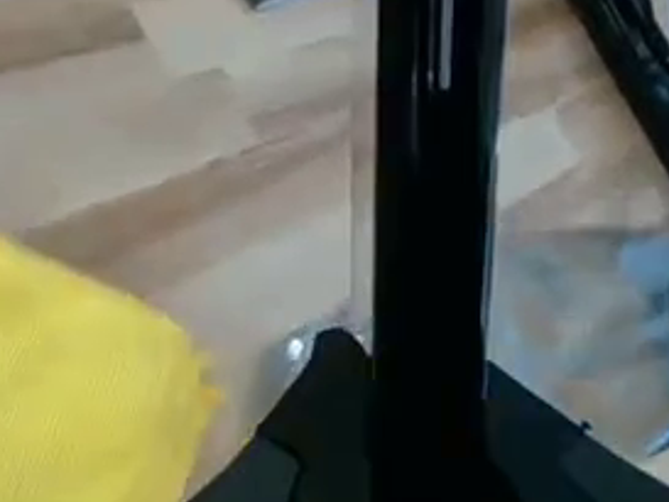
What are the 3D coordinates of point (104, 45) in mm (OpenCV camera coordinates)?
(-110, -98, 375)

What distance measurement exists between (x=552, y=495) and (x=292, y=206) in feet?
1.144

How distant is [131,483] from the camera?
30.3cm

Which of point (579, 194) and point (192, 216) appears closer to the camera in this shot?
point (192, 216)

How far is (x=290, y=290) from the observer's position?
0.392 meters

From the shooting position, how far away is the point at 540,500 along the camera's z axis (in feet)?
0.212

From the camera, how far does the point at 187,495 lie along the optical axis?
0.330 m

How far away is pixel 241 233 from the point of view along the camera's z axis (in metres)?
0.386

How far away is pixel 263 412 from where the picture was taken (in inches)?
14.23

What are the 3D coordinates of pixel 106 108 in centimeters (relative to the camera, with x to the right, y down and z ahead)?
(-10.6, -6.6, 36.6)

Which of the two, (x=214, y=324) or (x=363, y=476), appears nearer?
(x=363, y=476)

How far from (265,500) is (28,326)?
0.261 m

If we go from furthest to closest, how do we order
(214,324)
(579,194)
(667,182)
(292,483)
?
(667,182) → (579,194) → (214,324) → (292,483)

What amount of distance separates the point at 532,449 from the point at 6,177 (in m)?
0.302

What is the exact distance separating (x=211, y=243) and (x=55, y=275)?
0.083m

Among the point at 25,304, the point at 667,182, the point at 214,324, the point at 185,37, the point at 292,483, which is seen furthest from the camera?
the point at 667,182

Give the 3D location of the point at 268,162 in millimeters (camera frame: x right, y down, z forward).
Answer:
(-34, -45, 409)

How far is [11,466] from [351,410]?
0.241 metres

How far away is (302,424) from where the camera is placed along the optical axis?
0.252 ft

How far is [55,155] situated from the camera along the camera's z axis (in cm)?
34.4

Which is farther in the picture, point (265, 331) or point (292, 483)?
point (265, 331)

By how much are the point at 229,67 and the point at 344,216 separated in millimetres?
99

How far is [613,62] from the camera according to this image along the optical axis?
0.637 meters
